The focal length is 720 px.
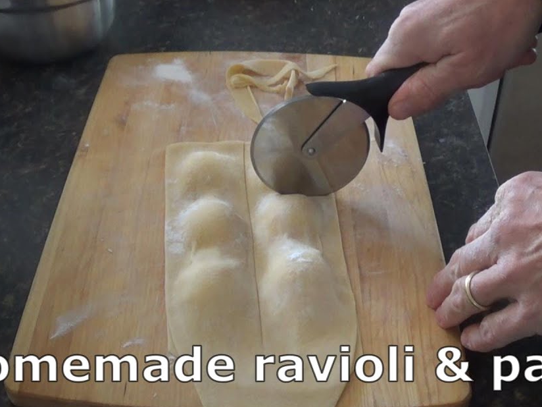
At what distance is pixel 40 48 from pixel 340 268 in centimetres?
60

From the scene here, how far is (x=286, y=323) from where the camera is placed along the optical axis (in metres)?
0.74

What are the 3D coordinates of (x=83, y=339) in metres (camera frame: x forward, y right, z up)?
(0.73, -0.19, -0.14)

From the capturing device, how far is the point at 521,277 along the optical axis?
0.66m

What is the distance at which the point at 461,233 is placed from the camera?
0.89 m

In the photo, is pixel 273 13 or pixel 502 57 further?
pixel 273 13

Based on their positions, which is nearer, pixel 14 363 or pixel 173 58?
pixel 14 363

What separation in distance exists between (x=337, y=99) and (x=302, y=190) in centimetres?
13

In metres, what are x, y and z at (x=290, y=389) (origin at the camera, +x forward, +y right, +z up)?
(0.68, 0.02, -0.18)

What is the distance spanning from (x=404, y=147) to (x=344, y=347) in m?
0.37

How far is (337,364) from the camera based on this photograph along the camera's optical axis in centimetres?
70

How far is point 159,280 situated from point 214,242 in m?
0.07

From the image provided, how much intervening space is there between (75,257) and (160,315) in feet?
0.44

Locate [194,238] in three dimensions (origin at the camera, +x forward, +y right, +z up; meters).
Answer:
(0.82, -0.09, -0.04)

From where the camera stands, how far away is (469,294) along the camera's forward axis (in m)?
0.70

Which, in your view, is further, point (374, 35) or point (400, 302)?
point (374, 35)

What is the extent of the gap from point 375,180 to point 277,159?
147 millimetres

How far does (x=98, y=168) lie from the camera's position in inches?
37.4

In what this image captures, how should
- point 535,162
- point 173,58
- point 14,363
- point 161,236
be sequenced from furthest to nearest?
1. point 535,162
2. point 173,58
3. point 161,236
4. point 14,363

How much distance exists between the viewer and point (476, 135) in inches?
40.8

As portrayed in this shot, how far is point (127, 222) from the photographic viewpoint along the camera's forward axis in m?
0.87

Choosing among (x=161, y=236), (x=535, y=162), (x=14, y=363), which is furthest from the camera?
(x=535, y=162)

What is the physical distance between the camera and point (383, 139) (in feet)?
2.84
